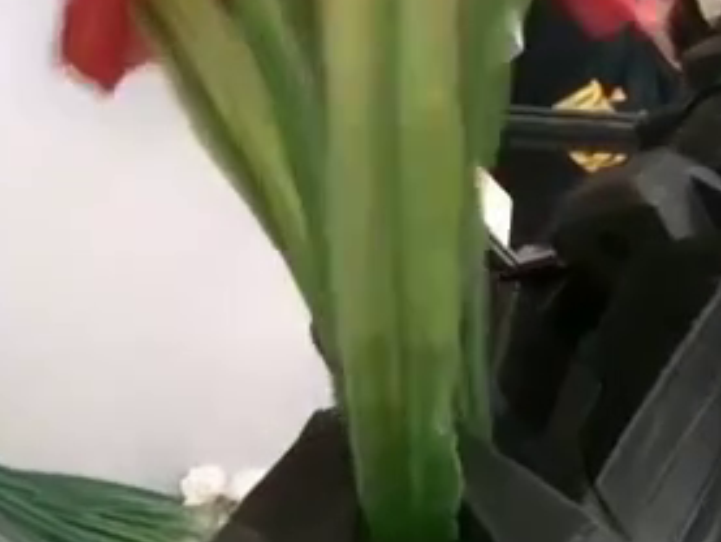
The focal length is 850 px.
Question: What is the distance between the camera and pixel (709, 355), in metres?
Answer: 0.126 m

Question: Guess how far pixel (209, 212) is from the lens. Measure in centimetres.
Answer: 46.1 cm

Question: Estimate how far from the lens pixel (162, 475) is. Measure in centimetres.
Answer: 35.7 cm

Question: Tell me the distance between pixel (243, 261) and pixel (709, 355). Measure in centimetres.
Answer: 35.5 cm

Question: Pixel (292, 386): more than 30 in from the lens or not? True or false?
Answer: false

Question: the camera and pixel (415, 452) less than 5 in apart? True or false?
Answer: true

